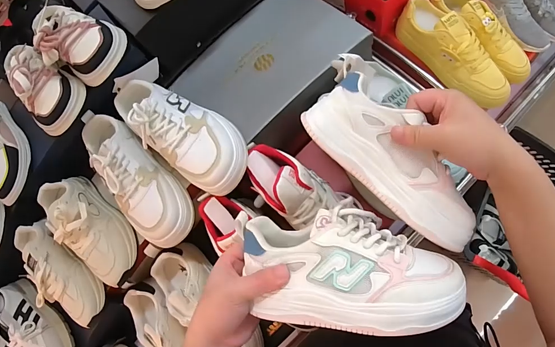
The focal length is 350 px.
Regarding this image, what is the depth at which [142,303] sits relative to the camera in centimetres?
56.5

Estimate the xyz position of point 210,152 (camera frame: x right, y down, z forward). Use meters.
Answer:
(-0.090, -0.030, 0.465)

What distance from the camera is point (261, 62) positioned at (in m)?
0.561

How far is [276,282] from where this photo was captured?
315 mm

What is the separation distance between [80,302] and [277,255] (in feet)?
1.199

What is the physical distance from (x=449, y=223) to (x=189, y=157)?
0.342 metres

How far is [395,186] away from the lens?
1.141 ft

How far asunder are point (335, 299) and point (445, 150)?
18.0cm

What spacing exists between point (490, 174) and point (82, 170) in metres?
0.653

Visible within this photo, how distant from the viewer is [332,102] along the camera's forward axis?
362mm

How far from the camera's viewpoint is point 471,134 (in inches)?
11.20

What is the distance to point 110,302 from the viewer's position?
0.548m

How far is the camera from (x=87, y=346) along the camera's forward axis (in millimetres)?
517

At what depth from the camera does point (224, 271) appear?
34.9 centimetres

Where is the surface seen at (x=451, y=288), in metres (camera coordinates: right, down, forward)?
(0.166, 0.107, 0.289)

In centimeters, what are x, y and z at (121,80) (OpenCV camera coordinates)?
(-26.2, -16.4, 52.3)
